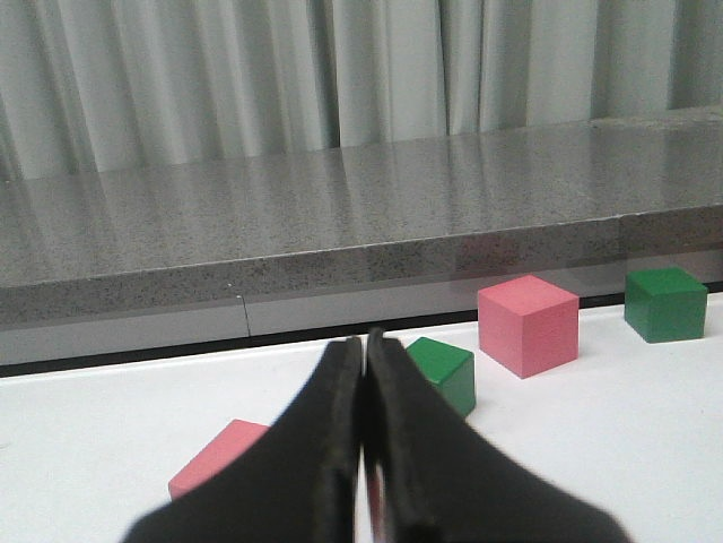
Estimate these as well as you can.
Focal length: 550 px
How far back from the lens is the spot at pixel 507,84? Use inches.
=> 44.9 inches or so.
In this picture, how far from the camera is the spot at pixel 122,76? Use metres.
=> I'd estimate 1.103 metres.
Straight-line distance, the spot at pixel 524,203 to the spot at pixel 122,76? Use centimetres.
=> They're about 86.6 centimetres apart.
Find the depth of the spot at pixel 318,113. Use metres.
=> Roughly 1.114 metres from the viewpoint.
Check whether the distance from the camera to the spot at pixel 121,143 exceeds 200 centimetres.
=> no
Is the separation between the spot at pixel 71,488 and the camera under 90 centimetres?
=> yes
